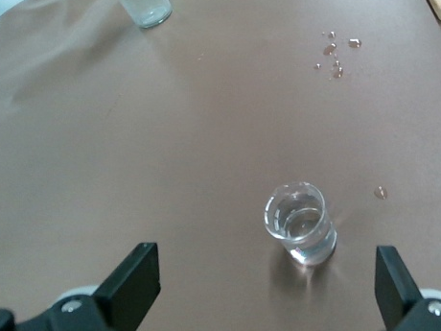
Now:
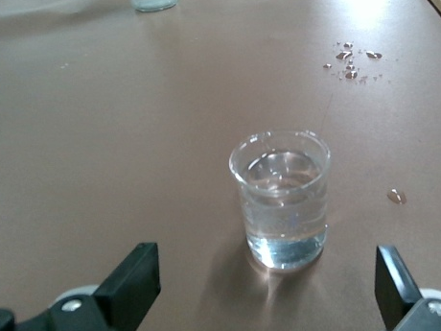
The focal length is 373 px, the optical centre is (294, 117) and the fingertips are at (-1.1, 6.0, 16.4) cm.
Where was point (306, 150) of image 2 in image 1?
[309, 191]
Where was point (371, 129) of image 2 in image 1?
[358, 130]
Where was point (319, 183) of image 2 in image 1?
[321, 219]
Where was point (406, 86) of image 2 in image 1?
[384, 76]
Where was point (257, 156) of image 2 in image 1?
[279, 200]
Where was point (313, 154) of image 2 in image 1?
[315, 193]
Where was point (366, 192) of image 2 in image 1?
[358, 192]
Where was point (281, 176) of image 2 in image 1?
[297, 211]
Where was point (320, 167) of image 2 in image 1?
[322, 202]
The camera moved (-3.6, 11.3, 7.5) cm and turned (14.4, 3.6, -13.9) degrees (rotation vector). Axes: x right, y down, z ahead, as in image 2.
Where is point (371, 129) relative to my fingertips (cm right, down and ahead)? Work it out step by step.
Match in image 1: (358, 130)
Lens distortion: small
With the camera's turn undone = (358, 130) rotated by (-14.4, -3.6, 13.9) degrees = (320, 238)
Shift in y = 238 - 129 = 109 px
Pixels from centre = 238 - 117 = 121 px
Depth = (focal length * move down - pixels from centre * move ahead) / shift = (373 * 11.3 - 121 * 7.5) / 109 = (4214.9 - 907.5) / 109 = 3307.4 / 109 = 30.3 cm
Right of the camera = (x - centre x) * depth / focal length = (371 - 294) * 30.3 / 373 = 6.3 cm
Down from the camera = (y - centre y) * depth / focal length = (129 - 117) * 30.3 / 373 = 1.0 cm
From the fingertips = (right, down, depth) - fingertips = (6.3, 1.0, 30.3) - (-1.1, 6.0, 16.4) = (7.4, -5.0, 13.9) cm
Between the fingers? no
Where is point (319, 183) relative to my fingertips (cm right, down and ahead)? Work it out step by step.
Match in image 1: (321, 219)
Lens distortion: small
With the camera's turn undone = (321, 219) rotated by (-14.4, -3.6, 13.9) degrees = (259, 330)
Shift in y = 330 - 183 = 147 px
Pixels from centre = 330 - 117 = 213 px
Depth = (focal length * move down - pixels from centre * move ahead) / shift = (373 * 11.3 - 213 * 7.5) / 147 = (4214.9 - 1597.5) / 147 = 2617.4 / 147 = 17.8 cm
Right of the camera = (x - centre x) * depth / focal length = (319 - 294) * 17.8 / 373 = 1.2 cm
Down from the camera = (y - centre y) * depth / focal length = (183 - 117) * 17.8 / 373 = 3.1 cm
From the fingertips = (right, down, depth) - fingertips = (1.2, 3.1, 17.8) - (-1.1, 6.0, 16.4) = (2.3, -2.9, 1.4) cm
Between the fingers? no
